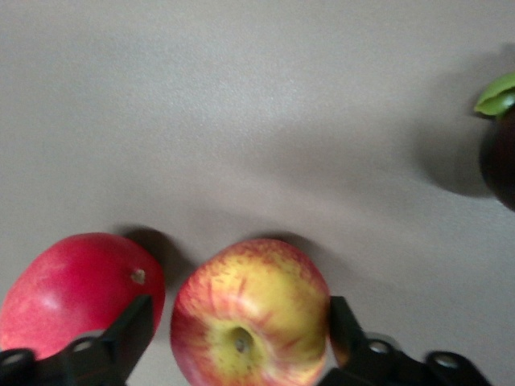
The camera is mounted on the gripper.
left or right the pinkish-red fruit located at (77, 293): Left
